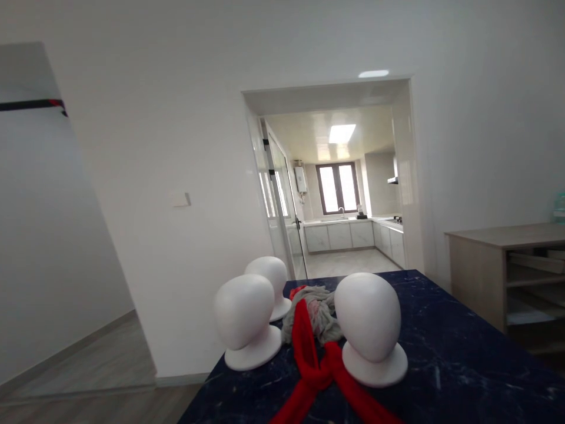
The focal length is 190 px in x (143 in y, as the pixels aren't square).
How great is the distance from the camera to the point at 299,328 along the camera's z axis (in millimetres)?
576

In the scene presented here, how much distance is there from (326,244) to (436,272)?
3031 mm

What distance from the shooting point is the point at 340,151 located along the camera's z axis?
3.787 meters

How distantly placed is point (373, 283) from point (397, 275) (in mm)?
642

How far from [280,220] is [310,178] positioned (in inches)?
125.68

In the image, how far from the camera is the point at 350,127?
2084mm

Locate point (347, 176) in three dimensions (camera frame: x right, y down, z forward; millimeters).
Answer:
(1445, -1072, 3992)

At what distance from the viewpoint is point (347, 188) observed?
159.18 inches

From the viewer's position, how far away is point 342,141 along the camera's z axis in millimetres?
2427

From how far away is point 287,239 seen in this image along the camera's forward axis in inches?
54.00

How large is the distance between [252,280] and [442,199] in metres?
1.028

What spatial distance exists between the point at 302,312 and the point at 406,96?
4.413 ft

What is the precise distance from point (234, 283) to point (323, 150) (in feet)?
12.477

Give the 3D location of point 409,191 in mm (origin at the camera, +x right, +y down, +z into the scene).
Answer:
(728, -162, 953)

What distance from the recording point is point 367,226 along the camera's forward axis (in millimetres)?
3696

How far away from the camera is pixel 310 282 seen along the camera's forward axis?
1.038 m

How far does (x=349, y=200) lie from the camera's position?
403.8 cm

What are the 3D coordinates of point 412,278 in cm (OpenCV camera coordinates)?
(64.5, 44.9, 80.0)
